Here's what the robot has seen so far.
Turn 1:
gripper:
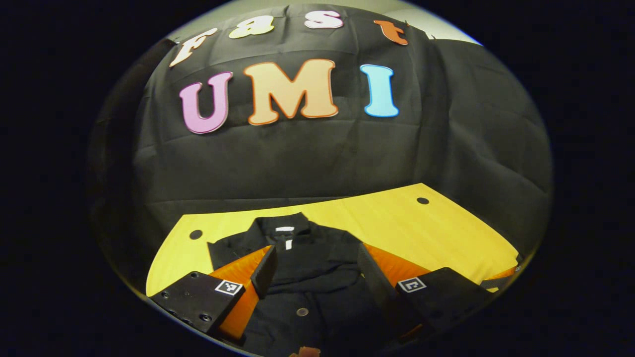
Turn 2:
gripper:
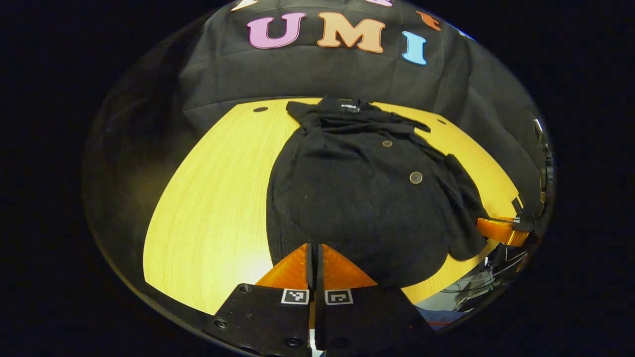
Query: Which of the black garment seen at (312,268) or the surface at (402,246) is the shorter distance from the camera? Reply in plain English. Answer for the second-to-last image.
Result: Of the black garment seen at (312,268) and the surface at (402,246), the shallower in depth is the black garment seen at (312,268).
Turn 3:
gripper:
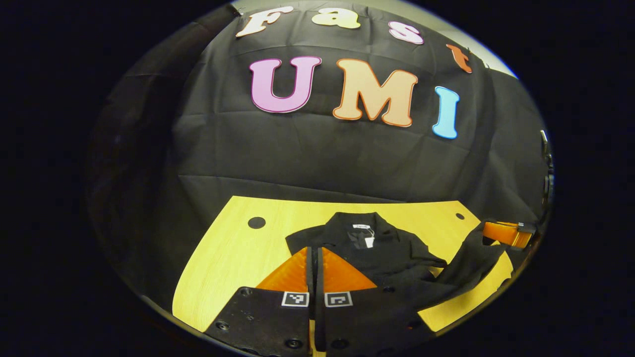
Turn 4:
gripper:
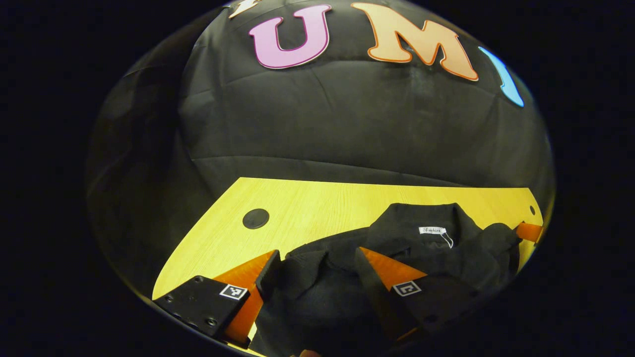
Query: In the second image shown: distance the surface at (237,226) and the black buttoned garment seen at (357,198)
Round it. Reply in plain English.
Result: The distance from the surface at (237,226) to the black buttoned garment seen at (357,198) is 15 cm.
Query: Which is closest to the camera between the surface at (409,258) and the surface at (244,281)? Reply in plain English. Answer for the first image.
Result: Out of the surface at (409,258) and the surface at (244,281), closest to the camera is the surface at (244,281).
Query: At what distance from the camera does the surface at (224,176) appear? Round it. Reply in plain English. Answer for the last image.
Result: The range from the camera to the surface at (224,176) is 58 cm.
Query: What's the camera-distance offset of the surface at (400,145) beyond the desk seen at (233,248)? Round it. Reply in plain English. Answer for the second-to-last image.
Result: Subtracting the depth of the desk seen at (233,248) from that of the surface at (400,145) gives 29 cm.
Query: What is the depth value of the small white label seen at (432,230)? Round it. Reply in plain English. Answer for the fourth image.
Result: The distance from the camera to the small white label seen at (432,230) is 18 cm.
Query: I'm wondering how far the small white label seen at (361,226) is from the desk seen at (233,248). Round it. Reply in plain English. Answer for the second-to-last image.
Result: The estimated distance from the small white label seen at (361,226) to the desk seen at (233,248) is 33 cm.
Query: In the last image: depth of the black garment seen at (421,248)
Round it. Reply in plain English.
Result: From the look of it, the black garment seen at (421,248) is 16 cm from the camera.
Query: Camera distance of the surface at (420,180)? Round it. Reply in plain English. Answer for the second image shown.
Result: The distance between the lens and the surface at (420,180) is 21 cm.
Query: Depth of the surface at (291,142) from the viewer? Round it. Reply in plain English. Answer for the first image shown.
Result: Looking through the camera, the surface at (291,142) is about 59 cm away.
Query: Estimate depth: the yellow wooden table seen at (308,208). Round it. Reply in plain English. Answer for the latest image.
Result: The image puts the yellow wooden table seen at (308,208) at a depth of 27 cm.
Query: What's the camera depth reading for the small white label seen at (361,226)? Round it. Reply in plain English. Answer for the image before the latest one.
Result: The camera is separated from the small white label seen at (361,226) by 40 cm.
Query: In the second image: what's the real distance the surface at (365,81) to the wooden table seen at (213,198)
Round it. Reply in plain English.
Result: Measured point to point, the surface at (365,81) and the wooden table seen at (213,198) are 85 cm apart.
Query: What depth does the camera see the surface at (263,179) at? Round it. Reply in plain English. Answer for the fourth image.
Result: The range from the camera to the surface at (263,179) is 37 cm.
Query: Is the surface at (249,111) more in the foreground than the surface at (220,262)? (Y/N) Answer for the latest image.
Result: N
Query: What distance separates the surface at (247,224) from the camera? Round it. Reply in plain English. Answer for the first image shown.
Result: Along the camera's viewing axis, the surface at (247,224) is 43 cm out.
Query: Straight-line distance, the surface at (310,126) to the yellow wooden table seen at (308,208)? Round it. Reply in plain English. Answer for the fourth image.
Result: Taking depth into account, the surface at (310,126) and the yellow wooden table seen at (308,208) are 28 cm apart.
